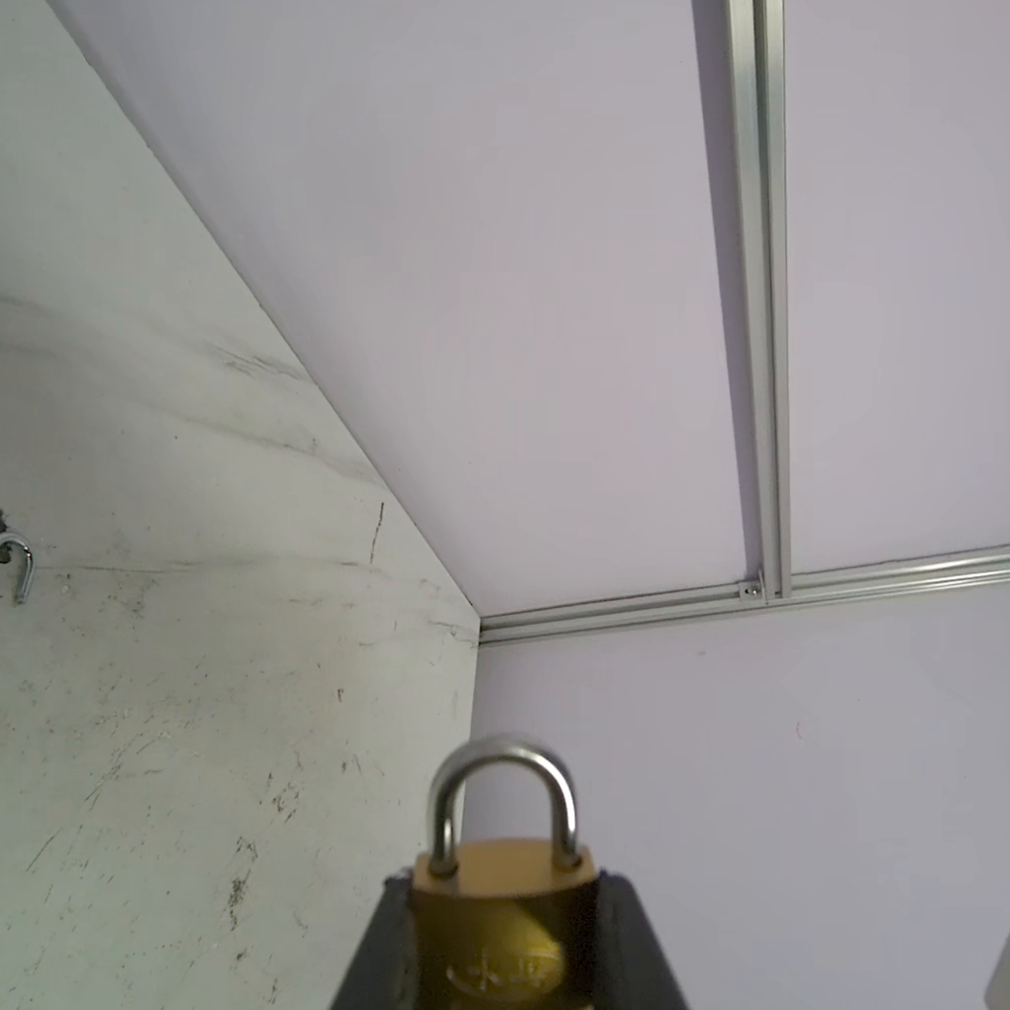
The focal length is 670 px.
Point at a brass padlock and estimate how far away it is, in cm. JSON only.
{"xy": [499, 893], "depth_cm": 8.6}
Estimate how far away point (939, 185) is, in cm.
45.3
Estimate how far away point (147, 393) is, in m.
0.414
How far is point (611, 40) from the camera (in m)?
0.407
